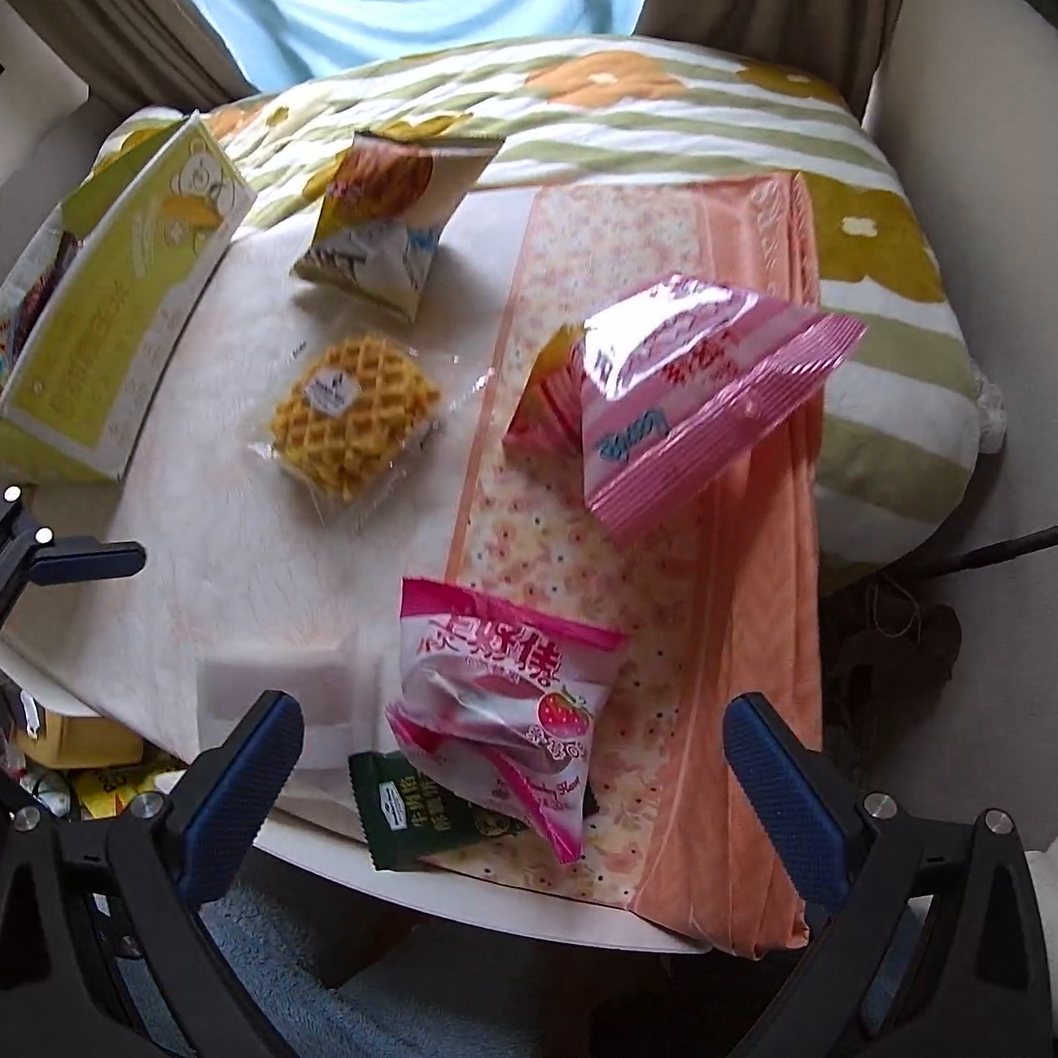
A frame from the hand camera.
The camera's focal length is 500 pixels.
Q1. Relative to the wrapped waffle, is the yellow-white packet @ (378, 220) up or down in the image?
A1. up

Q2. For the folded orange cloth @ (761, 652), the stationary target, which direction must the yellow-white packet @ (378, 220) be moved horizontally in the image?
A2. right

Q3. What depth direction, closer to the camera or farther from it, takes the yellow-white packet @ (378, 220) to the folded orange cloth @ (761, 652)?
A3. closer

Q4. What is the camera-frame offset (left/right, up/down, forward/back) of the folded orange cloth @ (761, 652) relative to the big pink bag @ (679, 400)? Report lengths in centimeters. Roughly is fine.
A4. 3 cm to the right, 8 cm down and 0 cm forward

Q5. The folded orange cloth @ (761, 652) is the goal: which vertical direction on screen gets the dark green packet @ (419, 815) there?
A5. up

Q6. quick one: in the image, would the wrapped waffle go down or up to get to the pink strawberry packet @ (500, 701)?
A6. down

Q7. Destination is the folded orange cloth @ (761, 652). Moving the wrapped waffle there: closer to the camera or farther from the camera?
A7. closer

